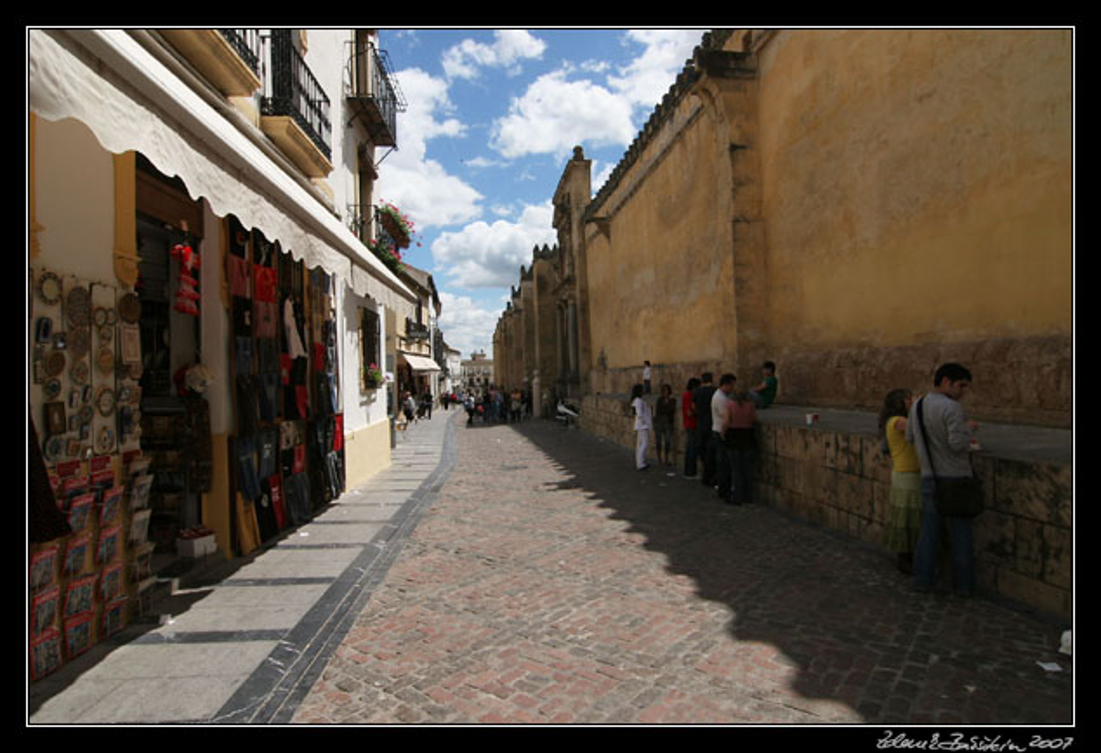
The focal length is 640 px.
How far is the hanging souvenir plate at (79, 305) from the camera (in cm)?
379.6
